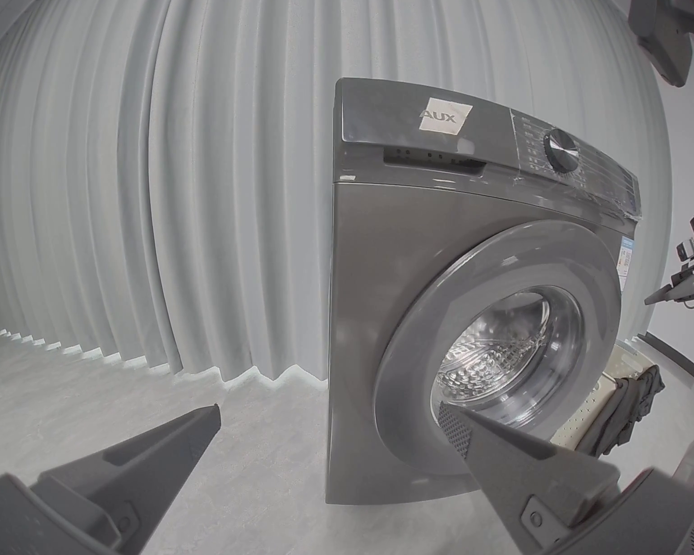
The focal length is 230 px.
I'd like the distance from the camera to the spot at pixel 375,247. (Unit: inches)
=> Approx. 10.4 inches
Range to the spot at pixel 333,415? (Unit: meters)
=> Approx. 0.336 meters
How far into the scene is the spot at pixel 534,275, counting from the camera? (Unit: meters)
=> Approx. 0.264 meters
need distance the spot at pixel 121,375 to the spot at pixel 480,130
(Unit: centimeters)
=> Approx. 144.5 centimeters
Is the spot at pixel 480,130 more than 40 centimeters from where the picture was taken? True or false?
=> False
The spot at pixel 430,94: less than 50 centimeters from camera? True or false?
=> True
